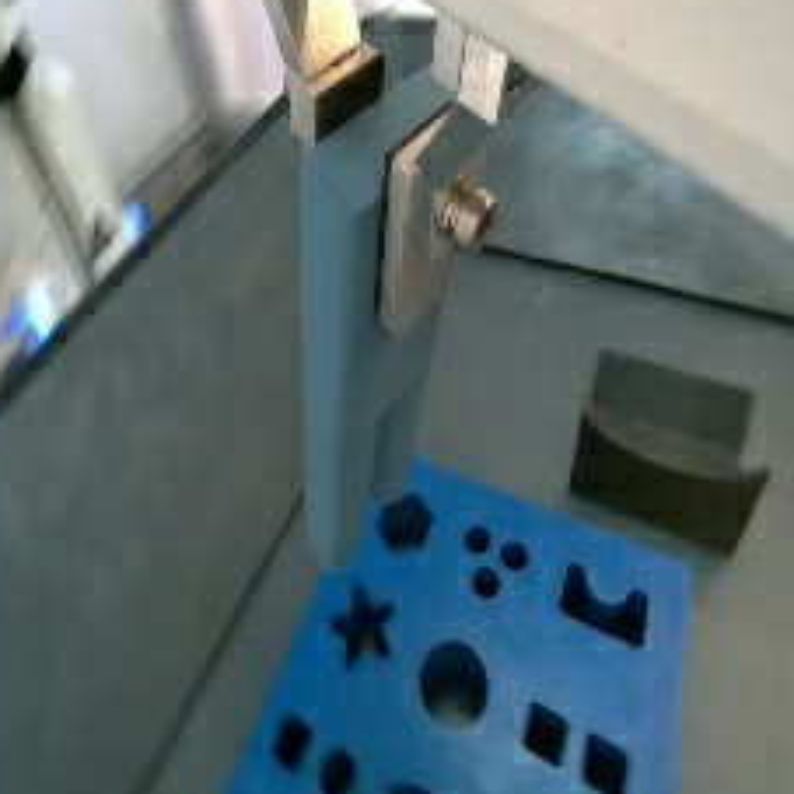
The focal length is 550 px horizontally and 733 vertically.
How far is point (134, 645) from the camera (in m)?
0.398
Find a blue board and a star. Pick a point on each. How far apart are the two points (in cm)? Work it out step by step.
Blue board: pixel (480, 652), depth ≈ 35.1 cm
Star: pixel (362, 627), depth ≈ 37.4 cm
Difference in the image plane ≈ 7.6 cm
Depth difference = 37.4 - 35.1 = 2.3 cm
Distance = √(difference in the image plane² + depth difference²) = √(7.6² + 2.3²) = 7.9 cm
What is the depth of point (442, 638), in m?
0.361
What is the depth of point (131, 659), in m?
0.395
